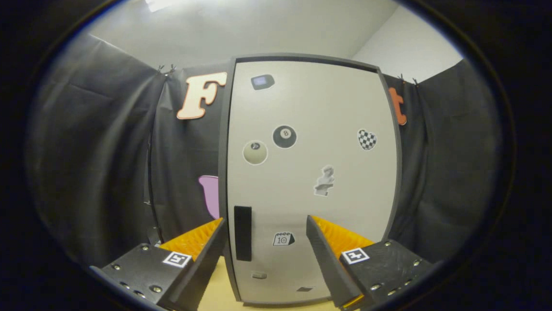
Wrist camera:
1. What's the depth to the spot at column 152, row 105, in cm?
Roughly 65 centimetres.
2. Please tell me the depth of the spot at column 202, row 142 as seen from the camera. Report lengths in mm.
I'd say 671 millimetres.
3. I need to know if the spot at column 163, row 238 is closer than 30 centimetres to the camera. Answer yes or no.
no
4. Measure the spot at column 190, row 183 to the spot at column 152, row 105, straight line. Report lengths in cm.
Close to 57 centimetres.
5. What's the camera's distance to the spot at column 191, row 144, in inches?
26 inches or so.
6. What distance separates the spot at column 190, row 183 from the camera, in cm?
I'd say 66 centimetres.
